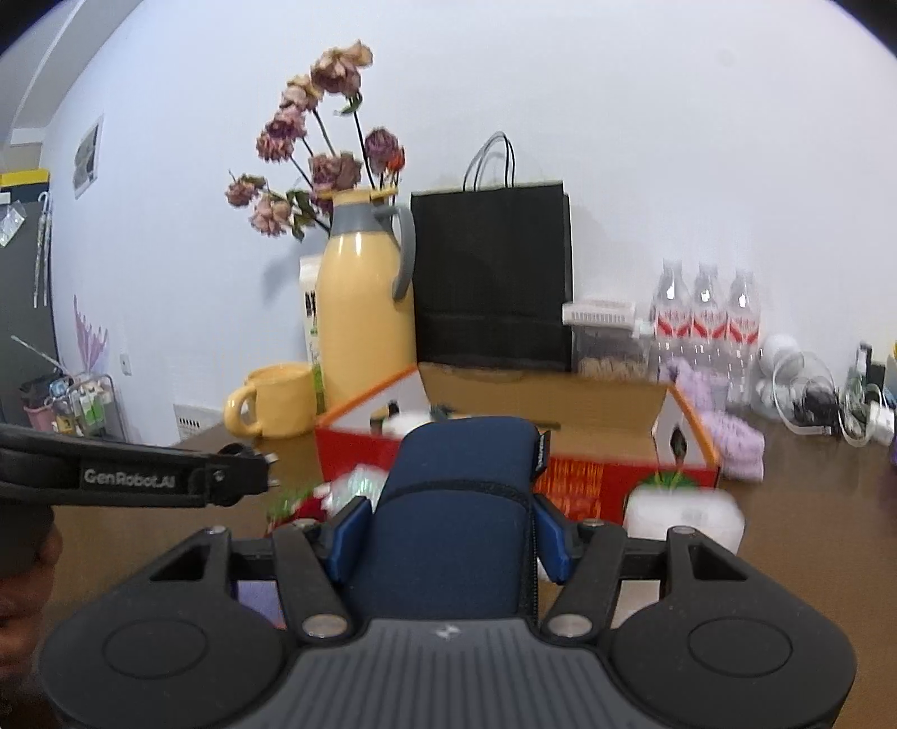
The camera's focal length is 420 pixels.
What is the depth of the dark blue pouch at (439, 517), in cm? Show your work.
True span ≈ 4.6 cm
Edge pixels: (372, 517), (533, 519)
Apparent span = √((533 − 372)² + (519 − 517)²) = 161 px
Distance from the camera = focal length × true span ÷ apparent span = 420 × 4.6 ÷ 161 = 12.0 cm
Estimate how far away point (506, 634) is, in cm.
5.5
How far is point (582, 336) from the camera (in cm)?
55.5
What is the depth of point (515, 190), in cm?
54.2
